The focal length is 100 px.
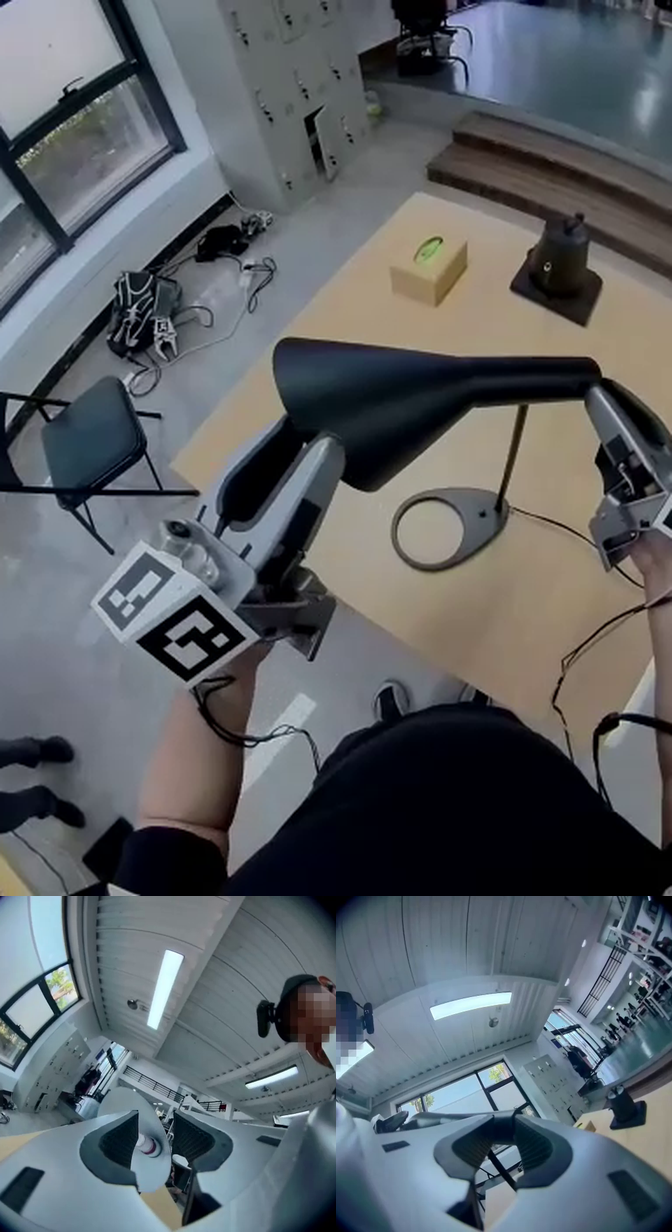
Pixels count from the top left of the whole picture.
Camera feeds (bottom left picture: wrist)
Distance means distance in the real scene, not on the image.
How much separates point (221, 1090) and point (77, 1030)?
4.374 meters

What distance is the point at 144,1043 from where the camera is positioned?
2.817 m

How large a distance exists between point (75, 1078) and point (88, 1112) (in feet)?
4.667

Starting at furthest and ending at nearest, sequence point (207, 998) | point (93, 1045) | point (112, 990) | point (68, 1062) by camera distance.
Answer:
point (93, 1045), point (112, 990), point (68, 1062), point (207, 998)

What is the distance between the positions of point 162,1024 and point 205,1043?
955mm

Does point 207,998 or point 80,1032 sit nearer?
point 207,998

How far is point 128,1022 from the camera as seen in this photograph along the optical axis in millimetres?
2273

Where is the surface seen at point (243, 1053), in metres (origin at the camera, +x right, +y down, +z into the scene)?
(1.511, -0.210, 1.778)

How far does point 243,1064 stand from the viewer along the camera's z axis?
6.547ft

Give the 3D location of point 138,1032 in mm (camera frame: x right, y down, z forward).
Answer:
(-779, -829, 2483)

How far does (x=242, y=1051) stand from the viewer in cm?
174.6

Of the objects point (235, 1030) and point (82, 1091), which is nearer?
point (235, 1030)

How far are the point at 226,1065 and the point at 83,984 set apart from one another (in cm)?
360.5

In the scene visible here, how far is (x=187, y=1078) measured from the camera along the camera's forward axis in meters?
3.094

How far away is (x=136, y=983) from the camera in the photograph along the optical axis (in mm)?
1367

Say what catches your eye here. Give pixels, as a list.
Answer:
- bulb (149,1145)

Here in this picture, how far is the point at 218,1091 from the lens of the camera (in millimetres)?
3295

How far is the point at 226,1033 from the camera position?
1.618 meters
